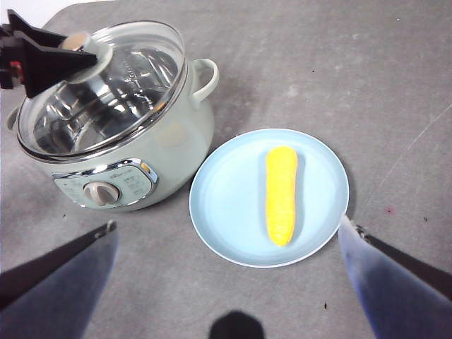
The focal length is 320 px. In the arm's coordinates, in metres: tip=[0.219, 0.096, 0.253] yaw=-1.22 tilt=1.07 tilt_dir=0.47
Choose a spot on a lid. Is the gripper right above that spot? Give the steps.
Lid: pixel (114, 99)
Where the gripper would land: below the image
Gap right in the image ≈ -0.223 m
Gap up in the image ≈ 0.342 m
Image right, in the arm's axes = (cos(yaw), sin(yaw)) = (cos(-1.22), sin(-1.22)) = (0.344, -0.939)
Image up, in the arm's axes = (-sin(yaw), cos(yaw)) = (0.939, 0.344)
Move = gap right × image right + gap up × image up = -0.223 × (0.344, -0.939) + 0.342 × (0.939, 0.344) = (0.244, 0.327) m
Goal = tip + move = (0.219, 0.096) + (0.244, 0.327) = (0.463, 0.423) m
Length of the move = √(0.244² + 0.327²) = 0.408 m
Lined up (within 0.02 m)? 0.408 ≥ 0.02, so no
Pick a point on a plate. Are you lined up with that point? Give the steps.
Plate: pixel (228, 187)
Where the gripper would land: below the image
Gap right in the image ≈ -0.051 m
Gap up in the image ≈ 0.192 m
Image right, in the arm's axes = (cos(yaw), sin(yaw)) = (cos(-1.22), sin(-1.22)) = (0.344, -0.939)
Image up, in the arm's axes = (-sin(yaw), cos(yaw)) = (0.939, 0.344)
Move = gap right × image right + gap up × image up = -0.051 × (0.344, -0.939) + 0.192 × (0.939, 0.344) = (0.163, 0.114) m
Goal = tip + move = (0.219, 0.096) + (0.163, 0.114) = (0.382, 0.210) m
Length of the move = √(0.163² + 0.114²) = 0.199 m
Lined up (within 0.02 m)? 0.199 ≥ 0.02, so no
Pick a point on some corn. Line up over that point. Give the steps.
Corn: pixel (281, 160)
Where the gripper would land: below the image
Gap right in the image ≈ 0.025 m
Gap up in the image ≈ 0.200 m
Image right, in the arm's axes = (cos(yaw), sin(yaw)) = (cos(-1.22), sin(-1.22)) = (0.344, -0.939)
Image up, in the arm's axes = (-sin(yaw), cos(yaw)) = (0.939, 0.344)
Move = gap right × image right + gap up × image up = 0.025 × (0.344, -0.939) + 0.200 × (0.939, 0.344) = (0.196, 0.045) m
Goal = tip + move = (0.219, 0.096) + (0.196, 0.045) = (0.415, 0.141) m
Length of the move = √(0.196² + 0.045²) = 0.201 m
Already lined up (within 0.02 m)? 0.201 ≥ 0.02, so no
